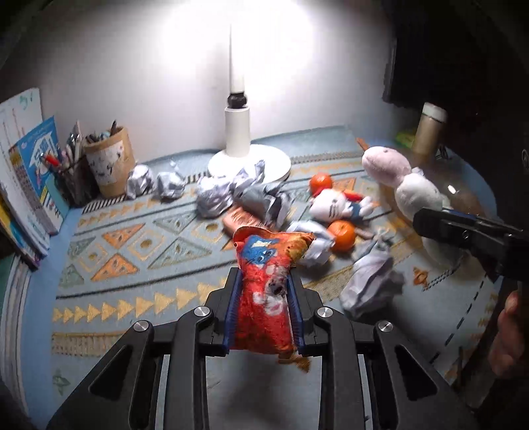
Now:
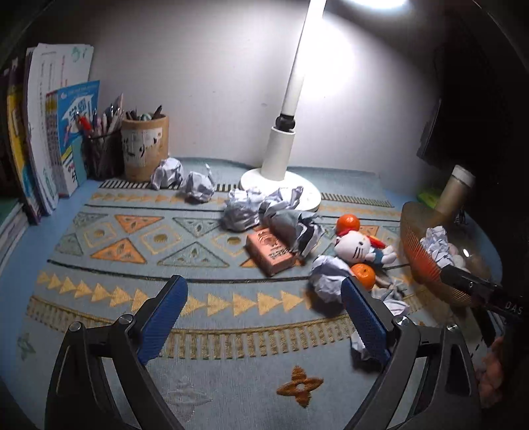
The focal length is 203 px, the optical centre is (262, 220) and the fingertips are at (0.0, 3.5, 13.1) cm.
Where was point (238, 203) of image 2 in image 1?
[206, 192]
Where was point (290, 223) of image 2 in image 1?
[257, 198]
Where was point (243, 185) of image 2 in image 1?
[210, 171]
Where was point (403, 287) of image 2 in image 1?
[388, 236]
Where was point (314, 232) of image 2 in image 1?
[282, 202]
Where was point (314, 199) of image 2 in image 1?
[283, 167]
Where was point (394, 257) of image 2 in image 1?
[372, 207]
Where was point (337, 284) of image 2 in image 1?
[315, 248]
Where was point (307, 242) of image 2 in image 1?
[278, 213]
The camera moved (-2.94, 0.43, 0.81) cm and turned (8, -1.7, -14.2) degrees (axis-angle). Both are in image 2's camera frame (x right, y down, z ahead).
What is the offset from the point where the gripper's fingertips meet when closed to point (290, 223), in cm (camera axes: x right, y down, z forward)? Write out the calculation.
In image 1: (257, 198)
Lens distortion: small
With the camera's turn undone = (257, 198) rotated by (-8, 1.7, 14.2) degrees = (265, 226)
Shift in x = 265 - 290 = -25 px
Pixels from centre = 265 - 262 = 3 px
Depth = (focal length * move right - pixels from centre * move ahead) / shift = (203 * (-2.94) - 3 * 0.81) / (-25) = (-596.82 - 2.43) / (-25) = -599.25 / (-25) = 24.0 cm
Right of the camera = (x - centre x) * depth / focal length = (290 - 262) * 24.0 / 203 = 3.3 cm
Down from the camera = (y - centre y) * depth / focal length = (223 - 220) * 24.0 / 203 = 0.4 cm
Offset = (right, down, depth) - fingertips = (3.3, 0.4, 24.0) - (0.0, 3.5, 13.1) = (3.3, -3.1, 10.9) cm
Would closing now pinch that exact spot? no
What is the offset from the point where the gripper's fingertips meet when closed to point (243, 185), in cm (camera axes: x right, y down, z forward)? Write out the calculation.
In image 1: (210, 171)
Lens distortion: small
With the camera's turn undone = (210, 171) rotated by (-8, 1.7, 14.2) degrees = (227, 190)
Shift in x = 227 - 243 = -16 px
Pixels from centre = 227 - 262 = -35 px
Depth = (focal length * move right - pixels from centre * move ahead) / shift = (203 * (-2.94) - (-35) * 0.81) / (-16) = (-596.82 - (-28.35)) / (-16) = -568.47 / (-16) = 35.5 cm
Right of the camera ≈ -3.4 cm
Down from the camera ≈ -6.3 cm
Offset = (right, down, depth) - fingertips = (-3.4, -6.3, 35.5) - (0.0, 3.5, 13.1) = (-3.4, -9.8, 22.4) cm
Would closing now pinch that exact spot? no
